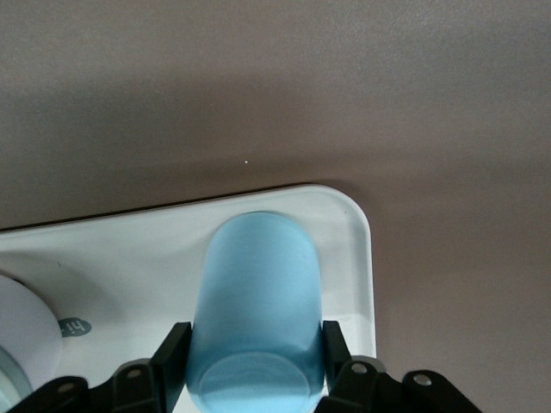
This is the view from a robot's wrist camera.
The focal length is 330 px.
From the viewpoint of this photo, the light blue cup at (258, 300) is fourteen centimetres away.
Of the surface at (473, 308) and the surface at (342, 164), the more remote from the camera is the surface at (473, 308).
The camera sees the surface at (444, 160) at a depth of nineteen centimetres.
